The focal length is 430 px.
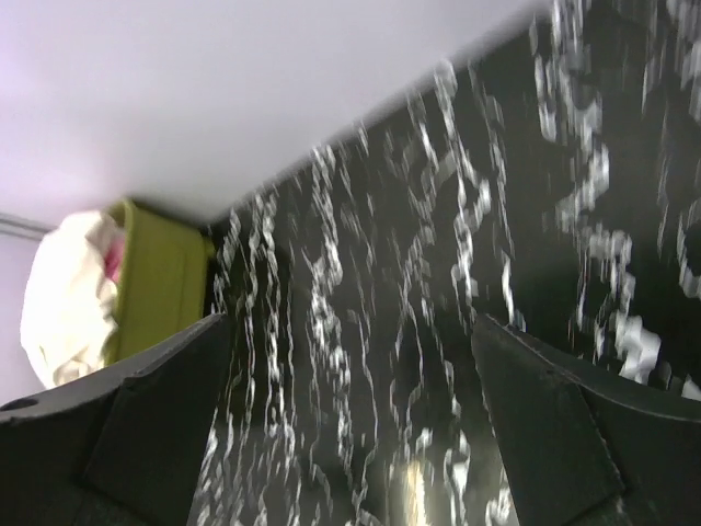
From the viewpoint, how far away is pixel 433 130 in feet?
1.63

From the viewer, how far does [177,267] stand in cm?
73.1

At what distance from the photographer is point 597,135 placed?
1.201 ft

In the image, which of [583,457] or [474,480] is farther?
[474,480]

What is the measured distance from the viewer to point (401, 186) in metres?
0.51

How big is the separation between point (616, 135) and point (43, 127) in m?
0.67

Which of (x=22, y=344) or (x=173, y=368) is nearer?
(x=173, y=368)

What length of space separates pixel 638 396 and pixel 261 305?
2.022 ft

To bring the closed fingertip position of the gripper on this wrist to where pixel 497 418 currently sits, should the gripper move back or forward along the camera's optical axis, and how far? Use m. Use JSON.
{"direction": "back", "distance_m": 0.023}

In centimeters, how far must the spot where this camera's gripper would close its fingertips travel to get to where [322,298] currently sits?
41.9

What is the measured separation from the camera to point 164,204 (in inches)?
30.67

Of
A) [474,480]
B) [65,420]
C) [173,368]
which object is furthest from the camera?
[474,480]

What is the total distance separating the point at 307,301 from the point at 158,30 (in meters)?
0.36

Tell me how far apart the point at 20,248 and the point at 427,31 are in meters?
0.81

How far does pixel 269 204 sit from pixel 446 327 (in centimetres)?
39.8

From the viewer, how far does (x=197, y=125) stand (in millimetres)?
585

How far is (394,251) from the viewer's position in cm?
49.6

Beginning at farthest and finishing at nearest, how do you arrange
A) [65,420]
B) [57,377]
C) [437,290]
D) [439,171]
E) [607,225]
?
[57,377], [439,171], [437,290], [607,225], [65,420]

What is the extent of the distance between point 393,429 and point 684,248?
0.30 meters

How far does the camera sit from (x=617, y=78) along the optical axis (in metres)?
0.36

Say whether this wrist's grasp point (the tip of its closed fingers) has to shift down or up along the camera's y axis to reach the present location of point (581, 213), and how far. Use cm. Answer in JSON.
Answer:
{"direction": "up", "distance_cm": 6.6}

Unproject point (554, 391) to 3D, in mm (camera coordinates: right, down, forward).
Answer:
(43, 26, 91)

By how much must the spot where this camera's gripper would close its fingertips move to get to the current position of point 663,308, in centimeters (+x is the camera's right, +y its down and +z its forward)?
(22.5, 1.0, 15.8)

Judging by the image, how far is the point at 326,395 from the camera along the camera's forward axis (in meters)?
0.52

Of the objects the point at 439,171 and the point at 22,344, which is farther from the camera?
the point at 22,344

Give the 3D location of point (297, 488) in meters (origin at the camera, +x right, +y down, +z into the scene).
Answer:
(-0.071, 0.270, 0.523)

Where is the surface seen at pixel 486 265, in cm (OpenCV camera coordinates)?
(12.7, -0.2, 41.2)
